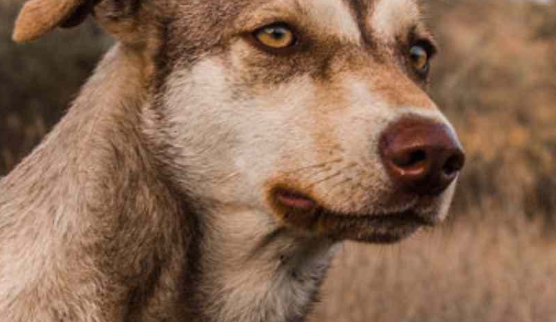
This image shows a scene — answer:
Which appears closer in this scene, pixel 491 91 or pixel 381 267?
pixel 381 267

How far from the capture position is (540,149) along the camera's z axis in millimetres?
9592

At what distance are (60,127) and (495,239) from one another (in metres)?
3.80

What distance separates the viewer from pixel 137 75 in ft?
9.06

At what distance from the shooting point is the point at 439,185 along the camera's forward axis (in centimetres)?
238

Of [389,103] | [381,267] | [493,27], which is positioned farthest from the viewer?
[493,27]

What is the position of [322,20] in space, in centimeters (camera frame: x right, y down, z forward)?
(13, -41, 271)

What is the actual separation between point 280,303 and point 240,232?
0.31m

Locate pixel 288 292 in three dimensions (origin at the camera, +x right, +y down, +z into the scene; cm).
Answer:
(3, 41, 288)

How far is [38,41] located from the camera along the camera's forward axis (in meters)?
9.46

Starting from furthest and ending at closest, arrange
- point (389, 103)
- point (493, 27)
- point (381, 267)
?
1. point (493, 27)
2. point (381, 267)
3. point (389, 103)

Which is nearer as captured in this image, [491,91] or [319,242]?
[319,242]

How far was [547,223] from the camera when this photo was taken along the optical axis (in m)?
8.60

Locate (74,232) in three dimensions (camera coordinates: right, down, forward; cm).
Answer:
(-55, 19, 251)

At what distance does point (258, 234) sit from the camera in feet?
8.81

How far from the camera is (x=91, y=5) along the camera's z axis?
275cm

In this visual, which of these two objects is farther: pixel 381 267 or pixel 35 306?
pixel 381 267

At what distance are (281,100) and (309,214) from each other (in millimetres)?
327

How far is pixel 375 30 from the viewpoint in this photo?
2.84 m

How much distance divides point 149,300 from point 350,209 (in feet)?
1.98

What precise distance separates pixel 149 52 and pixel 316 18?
51 centimetres

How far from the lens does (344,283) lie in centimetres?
493

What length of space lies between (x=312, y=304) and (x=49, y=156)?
0.94 meters
